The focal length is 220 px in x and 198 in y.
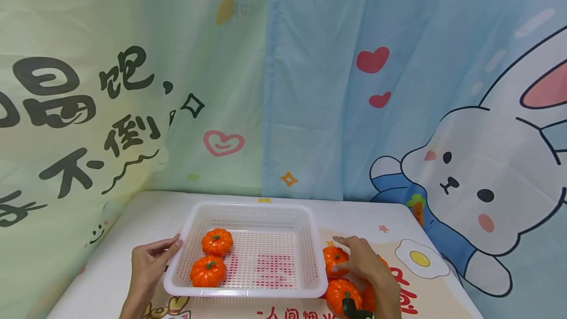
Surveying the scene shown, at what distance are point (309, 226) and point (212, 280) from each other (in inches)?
11.06

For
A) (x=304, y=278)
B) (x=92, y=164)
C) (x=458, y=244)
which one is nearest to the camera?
(x=92, y=164)

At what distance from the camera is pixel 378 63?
0.52m

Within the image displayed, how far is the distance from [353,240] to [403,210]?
1.404 feet

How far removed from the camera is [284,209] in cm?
65.6

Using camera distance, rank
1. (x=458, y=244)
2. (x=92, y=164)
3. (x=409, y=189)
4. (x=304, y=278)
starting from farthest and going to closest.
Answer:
(x=409, y=189) → (x=458, y=244) → (x=304, y=278) → (x=92, y=164)

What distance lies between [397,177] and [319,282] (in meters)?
0.49

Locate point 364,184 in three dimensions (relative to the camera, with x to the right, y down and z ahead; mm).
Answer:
(335, 103, 831)

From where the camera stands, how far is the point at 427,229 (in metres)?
0.73

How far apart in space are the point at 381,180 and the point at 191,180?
68.9 cm

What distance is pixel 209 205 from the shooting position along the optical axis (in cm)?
64.6

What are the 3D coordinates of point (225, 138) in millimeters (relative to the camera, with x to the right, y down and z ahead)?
(-152, -74, 664)

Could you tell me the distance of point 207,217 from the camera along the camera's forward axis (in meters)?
0.65

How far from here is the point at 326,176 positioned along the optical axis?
729 millimetres

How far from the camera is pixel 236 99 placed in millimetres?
590

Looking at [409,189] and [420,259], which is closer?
[420,259]

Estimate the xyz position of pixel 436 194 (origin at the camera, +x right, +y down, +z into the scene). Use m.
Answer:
(0.524, 0.128, 0.715)

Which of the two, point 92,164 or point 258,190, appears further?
point 258,190

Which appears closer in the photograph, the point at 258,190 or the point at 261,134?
the point at 261,134

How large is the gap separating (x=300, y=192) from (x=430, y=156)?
0.45 m

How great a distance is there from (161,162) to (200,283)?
44.1 centimetres

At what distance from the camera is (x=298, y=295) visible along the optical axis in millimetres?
452

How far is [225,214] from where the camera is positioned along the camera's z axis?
66.3 cm
